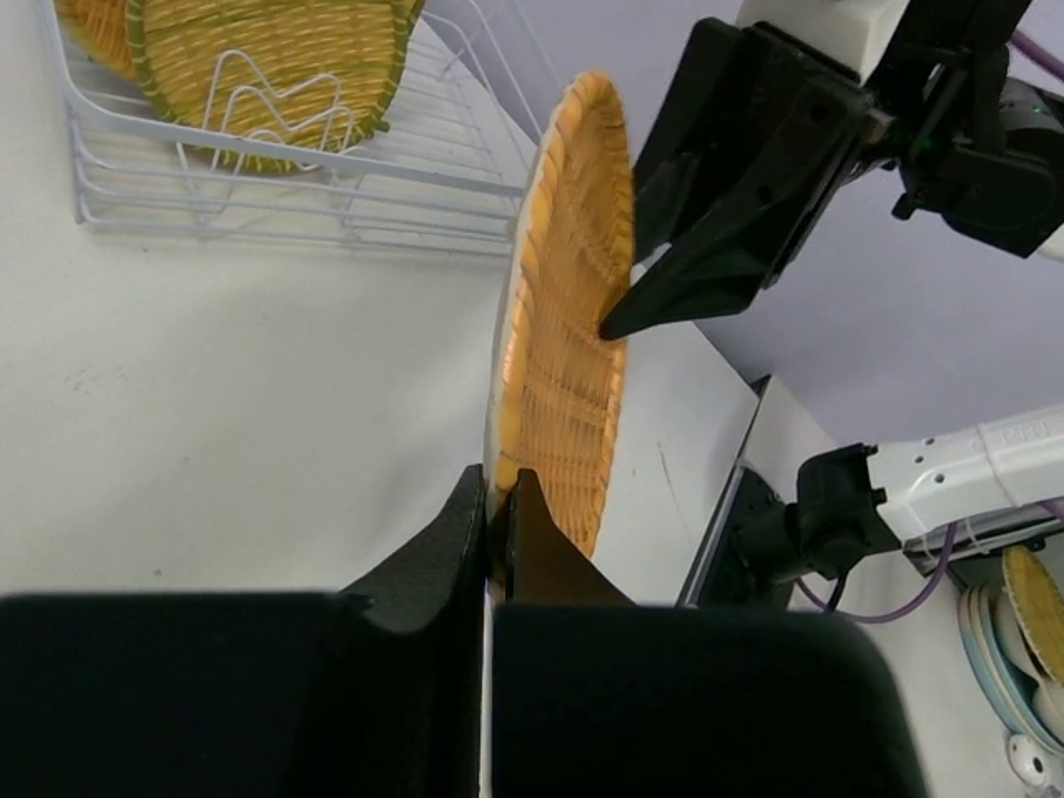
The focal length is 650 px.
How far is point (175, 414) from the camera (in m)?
0.367
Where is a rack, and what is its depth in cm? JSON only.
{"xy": [393, 203], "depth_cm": 56.1}
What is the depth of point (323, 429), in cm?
41.8
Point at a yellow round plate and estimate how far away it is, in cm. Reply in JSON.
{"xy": [193, 49], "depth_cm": 39.4}
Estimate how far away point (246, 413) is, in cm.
39.2
